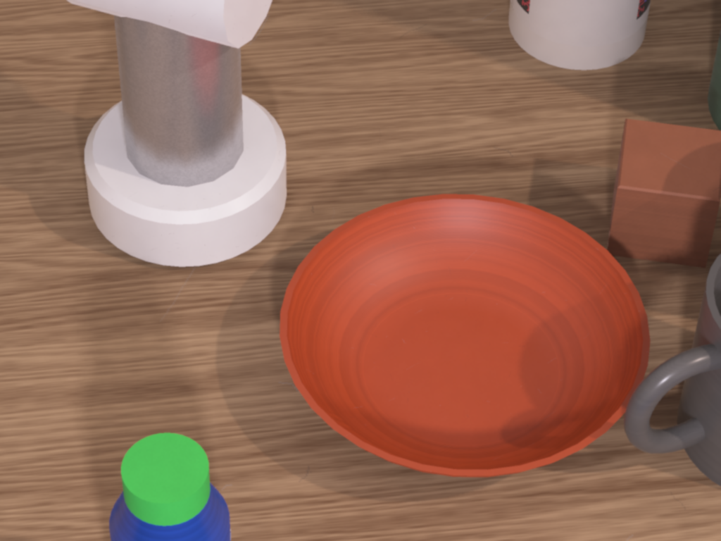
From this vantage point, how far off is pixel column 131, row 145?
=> 87.1 cm
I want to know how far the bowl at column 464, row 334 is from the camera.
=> 85.9 cm
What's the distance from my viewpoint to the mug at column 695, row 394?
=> 80.0 cm
